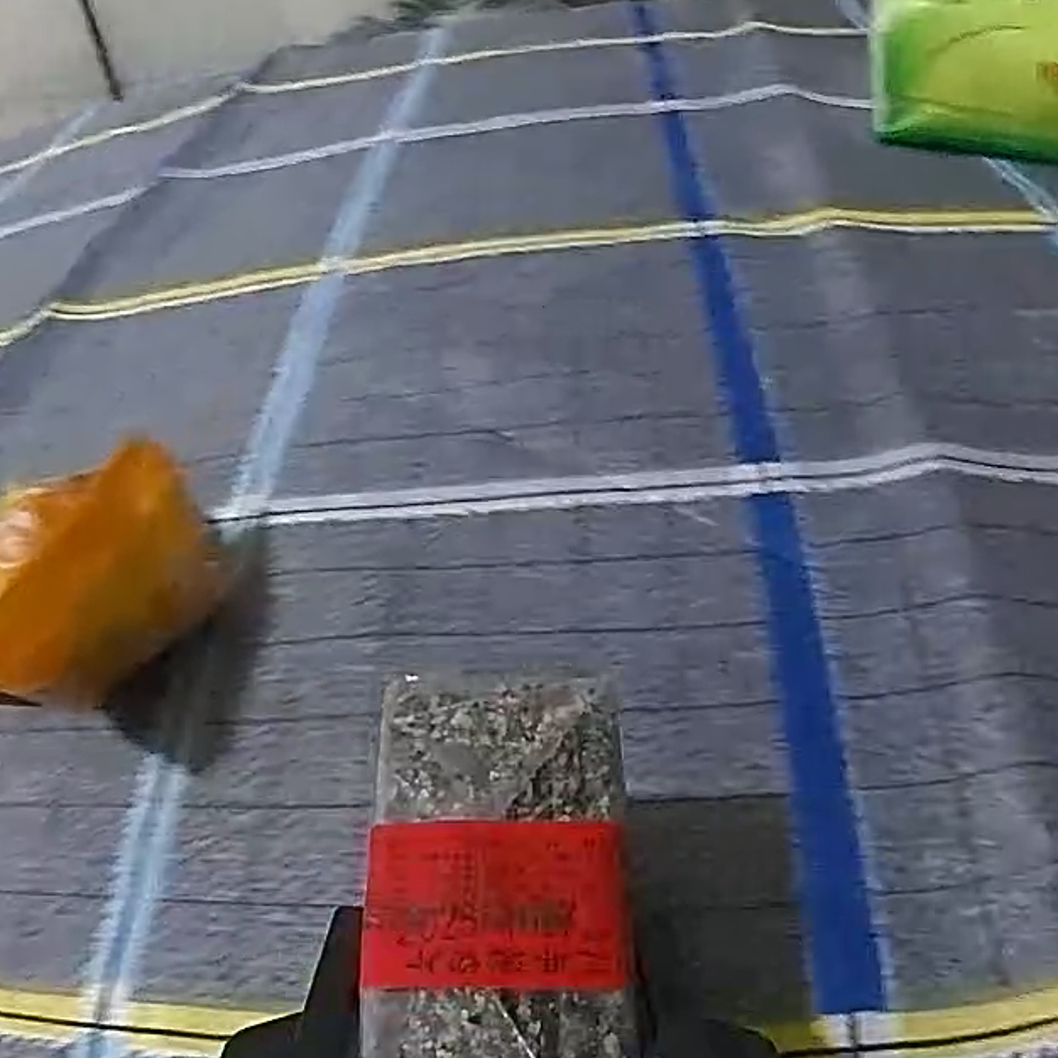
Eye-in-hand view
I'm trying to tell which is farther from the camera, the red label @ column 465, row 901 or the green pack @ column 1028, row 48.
the green pack

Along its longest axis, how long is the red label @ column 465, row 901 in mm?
approximately 25 millimeters

